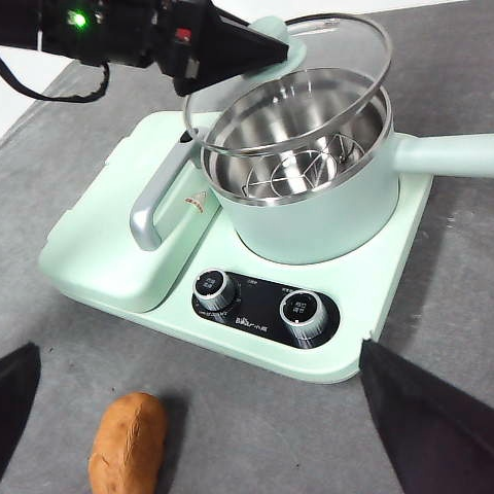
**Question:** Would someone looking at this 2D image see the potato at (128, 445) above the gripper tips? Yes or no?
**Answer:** No.

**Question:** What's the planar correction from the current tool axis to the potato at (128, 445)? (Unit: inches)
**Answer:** Left 2.3 in, down 8.3 in.

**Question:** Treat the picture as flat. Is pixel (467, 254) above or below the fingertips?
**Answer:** Above.

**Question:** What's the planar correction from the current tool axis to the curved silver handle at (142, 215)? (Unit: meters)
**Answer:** Left 0.053 m, down 0.055 m.

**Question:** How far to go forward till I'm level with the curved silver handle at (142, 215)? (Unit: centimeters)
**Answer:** 30.0 cm.

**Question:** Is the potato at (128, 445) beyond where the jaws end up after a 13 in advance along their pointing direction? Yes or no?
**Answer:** No.

